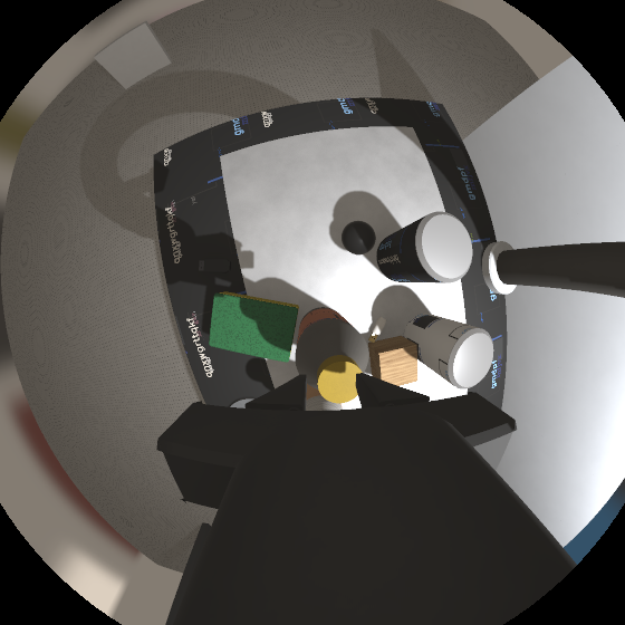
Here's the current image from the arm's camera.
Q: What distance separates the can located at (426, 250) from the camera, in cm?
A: 17.1 centimeters.
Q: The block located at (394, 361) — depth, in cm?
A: 25.8 centimeters.
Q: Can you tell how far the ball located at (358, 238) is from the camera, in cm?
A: 24.6 centimeters.
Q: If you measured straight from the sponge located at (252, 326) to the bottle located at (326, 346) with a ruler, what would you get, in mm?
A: 124 millimeters.
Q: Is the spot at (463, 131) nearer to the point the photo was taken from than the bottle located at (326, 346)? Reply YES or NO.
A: NO.
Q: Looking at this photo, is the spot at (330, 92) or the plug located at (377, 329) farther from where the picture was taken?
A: The spot at (330, 92).
